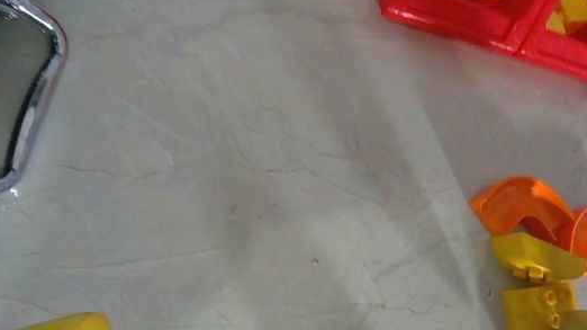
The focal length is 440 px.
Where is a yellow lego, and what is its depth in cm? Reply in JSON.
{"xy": [534, 309], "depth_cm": 30.9}
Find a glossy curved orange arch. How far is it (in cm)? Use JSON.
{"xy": [520, 201], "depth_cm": 33.4}
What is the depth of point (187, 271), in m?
0.25
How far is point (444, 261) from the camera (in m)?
0.31
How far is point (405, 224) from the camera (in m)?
0.31
